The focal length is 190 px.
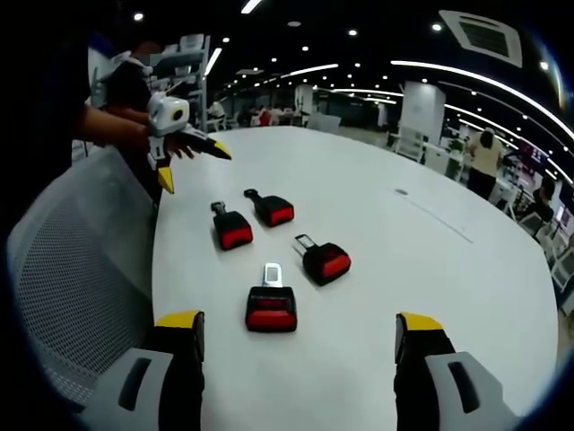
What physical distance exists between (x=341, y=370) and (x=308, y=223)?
0.810 feet

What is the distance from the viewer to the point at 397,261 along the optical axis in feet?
0.862

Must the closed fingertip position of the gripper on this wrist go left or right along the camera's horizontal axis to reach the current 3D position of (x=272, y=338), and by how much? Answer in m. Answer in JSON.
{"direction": "left", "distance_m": 0.026}

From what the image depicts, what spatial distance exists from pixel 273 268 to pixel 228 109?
6433 millimetres

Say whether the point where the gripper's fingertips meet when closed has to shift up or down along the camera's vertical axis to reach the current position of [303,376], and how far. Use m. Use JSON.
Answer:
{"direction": "down", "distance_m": 0.081}

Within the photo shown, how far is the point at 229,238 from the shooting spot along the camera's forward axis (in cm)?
25.8

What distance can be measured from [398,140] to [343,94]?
3.795 metres

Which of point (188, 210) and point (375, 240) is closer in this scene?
point (375, 240)

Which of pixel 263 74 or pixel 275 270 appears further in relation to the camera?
pixel 263 74

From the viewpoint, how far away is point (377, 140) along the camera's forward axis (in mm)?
4641

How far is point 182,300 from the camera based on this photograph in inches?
7.47

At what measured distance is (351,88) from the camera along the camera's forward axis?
4.991 meters

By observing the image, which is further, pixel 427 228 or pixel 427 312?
pixel 427 228

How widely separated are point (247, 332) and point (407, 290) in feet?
0.693

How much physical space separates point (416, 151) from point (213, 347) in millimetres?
3327

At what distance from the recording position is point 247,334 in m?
0.167

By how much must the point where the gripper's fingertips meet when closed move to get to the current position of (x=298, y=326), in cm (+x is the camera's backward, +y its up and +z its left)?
(-5.4, -4.9, -0.1)

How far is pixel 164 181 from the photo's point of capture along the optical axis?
10.38 inches

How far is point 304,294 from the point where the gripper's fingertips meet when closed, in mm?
94

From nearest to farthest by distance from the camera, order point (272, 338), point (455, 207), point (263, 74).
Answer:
point (272, 338), point (455, 207), point (263, 74)

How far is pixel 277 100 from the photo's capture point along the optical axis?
18.018 feet

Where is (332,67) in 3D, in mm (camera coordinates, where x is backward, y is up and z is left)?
(-4646, 5049, -1264)

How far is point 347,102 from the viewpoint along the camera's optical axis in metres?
5.260

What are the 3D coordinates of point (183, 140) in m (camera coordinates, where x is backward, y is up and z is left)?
(-0.307, 0.161, 0.220)

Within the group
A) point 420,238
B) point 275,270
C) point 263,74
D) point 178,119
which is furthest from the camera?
point 263,74

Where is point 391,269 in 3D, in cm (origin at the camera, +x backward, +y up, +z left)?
(-24.9, -7.2, -14.5)

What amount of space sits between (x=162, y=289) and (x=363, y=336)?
25.3 cm
